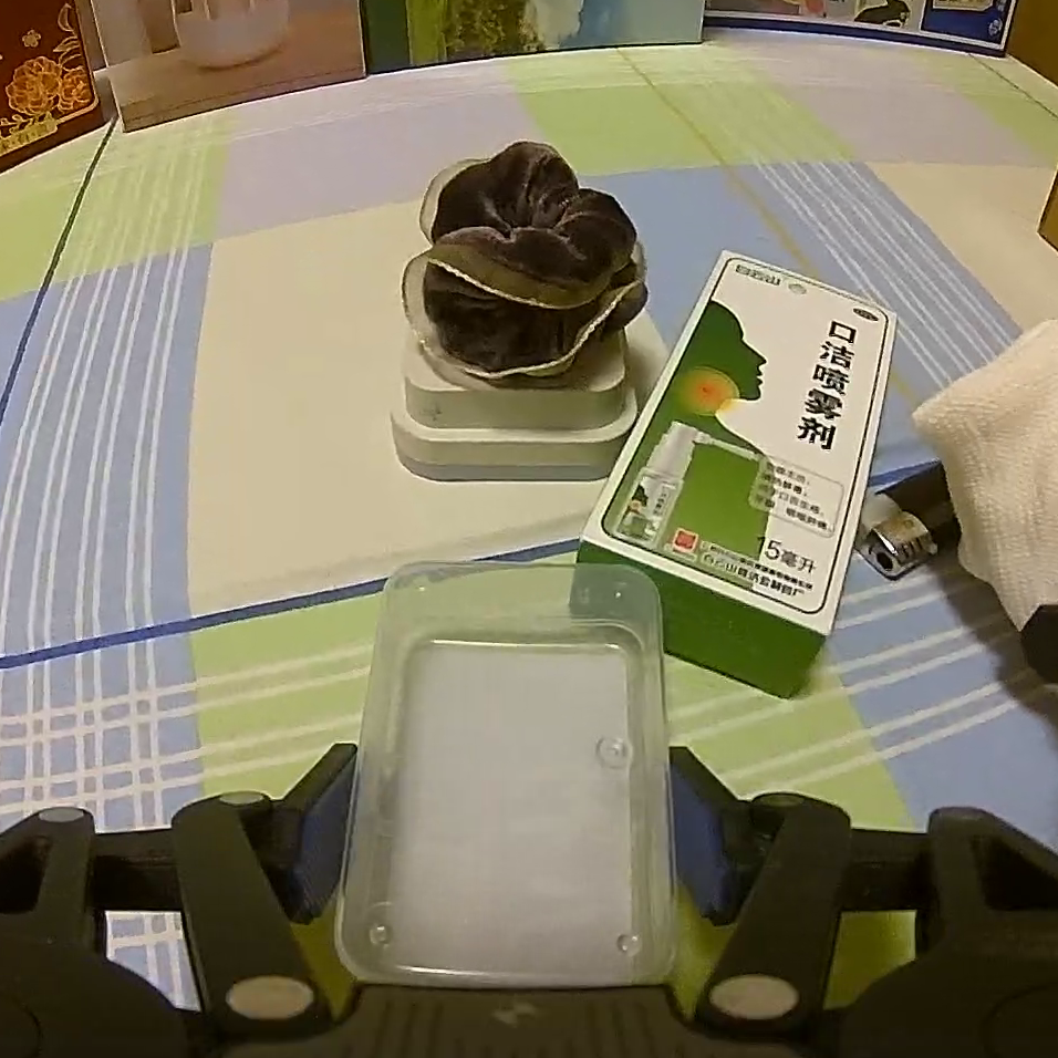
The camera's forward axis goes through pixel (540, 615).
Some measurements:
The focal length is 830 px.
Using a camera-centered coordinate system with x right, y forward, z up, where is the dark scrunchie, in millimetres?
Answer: (3, 171, 61)
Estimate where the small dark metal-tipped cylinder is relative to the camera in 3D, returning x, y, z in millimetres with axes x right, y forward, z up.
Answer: (103, 197, 8)
